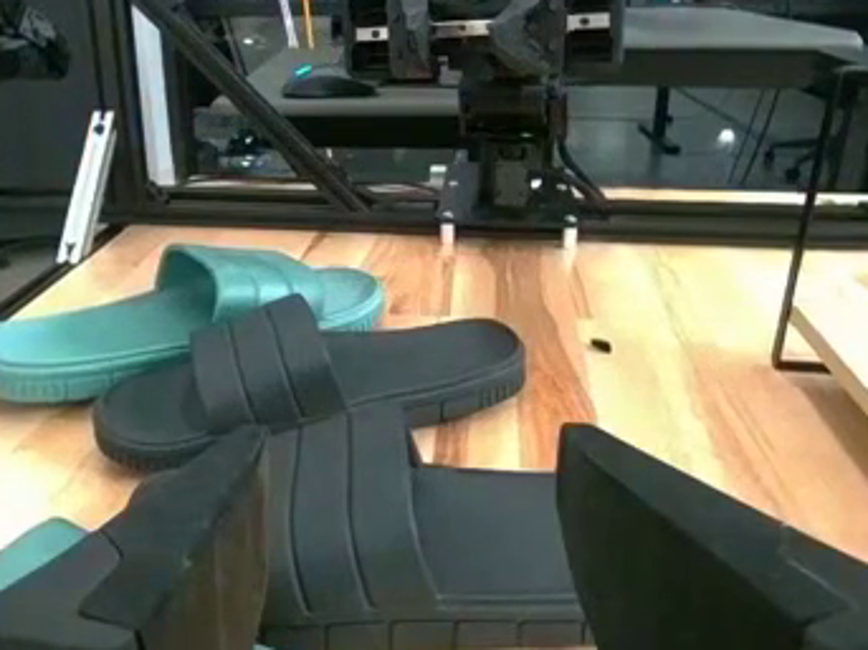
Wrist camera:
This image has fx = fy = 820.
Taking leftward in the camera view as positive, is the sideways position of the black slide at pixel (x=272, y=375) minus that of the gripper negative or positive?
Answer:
positive
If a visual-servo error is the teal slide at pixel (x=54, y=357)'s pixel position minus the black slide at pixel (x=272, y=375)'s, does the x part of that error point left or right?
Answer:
left
